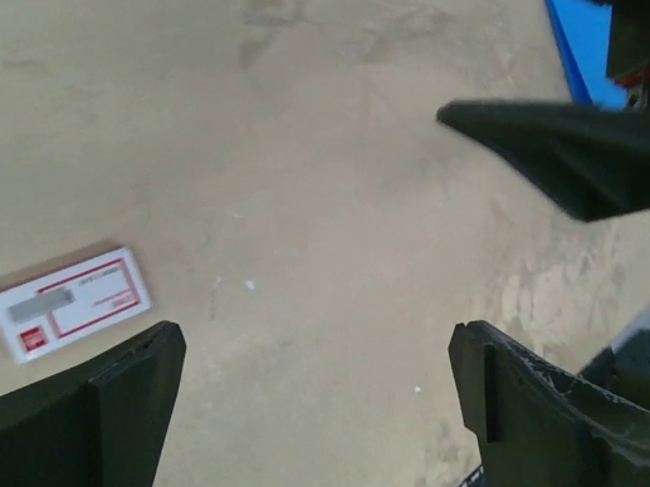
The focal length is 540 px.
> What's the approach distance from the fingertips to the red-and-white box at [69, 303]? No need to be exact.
9 cm
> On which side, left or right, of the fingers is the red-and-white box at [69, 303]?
Left
